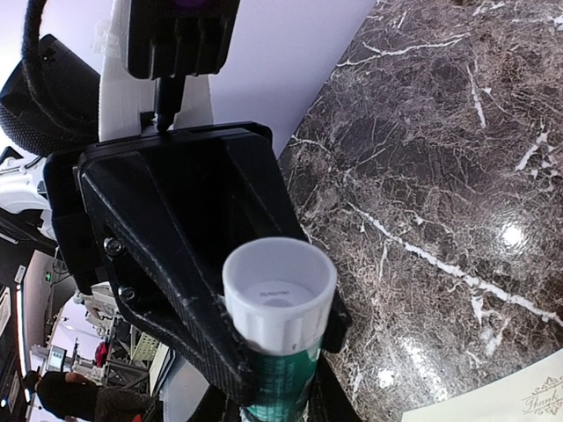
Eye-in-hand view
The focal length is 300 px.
Do you think pixel (x=474, y=183) or pixel (x=172, y=258) is closer to the camera?
pixel (x=172, y=258)

Is pixel (x=478, y=330) at less than 80 mm from the camera? (yes/no)
no

What's the difference between how far pixel (x=513, y=291) is and how far pixel (x=167, y=76) is from the camera? No need to be exact.
61 mm

